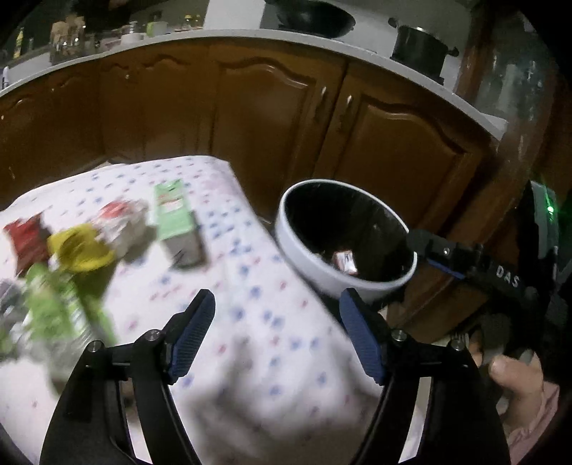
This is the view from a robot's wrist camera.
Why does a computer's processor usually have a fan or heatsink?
It carries away the heat the processor makes so that it doesn't overheat.
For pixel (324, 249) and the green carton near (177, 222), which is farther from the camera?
pixel (324, 249)
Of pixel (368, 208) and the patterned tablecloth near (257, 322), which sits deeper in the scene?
pixel (368, 208)
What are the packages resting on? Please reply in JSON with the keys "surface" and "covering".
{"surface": "table", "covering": "white cloth with a small bluish-purple pattern"}
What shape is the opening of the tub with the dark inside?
The tub's opening is round.
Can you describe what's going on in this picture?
A black gripper reaches over a table covered with a white patterned cloth, where several colorful packages sit on the left. A white tub with a dark inside is at the far right edge of the table, and a person's hand is visible at the right. Behind them are dark wooden cabinets with pots and jars on the counter above.
